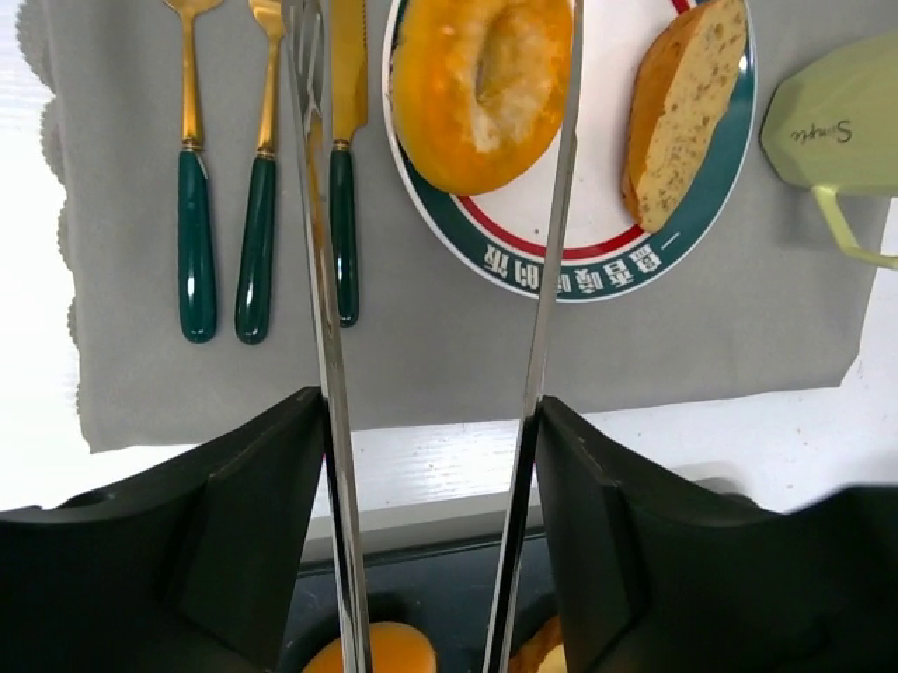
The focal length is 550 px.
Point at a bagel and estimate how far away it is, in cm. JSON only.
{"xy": [481, 66], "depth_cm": 22.1}
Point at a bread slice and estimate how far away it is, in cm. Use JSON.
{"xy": [688, 76], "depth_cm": 25.0}
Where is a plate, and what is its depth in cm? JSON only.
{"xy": [497, 230], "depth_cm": 27.5}
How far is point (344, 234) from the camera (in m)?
0.26
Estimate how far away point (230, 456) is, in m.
0.10
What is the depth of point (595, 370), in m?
0.32
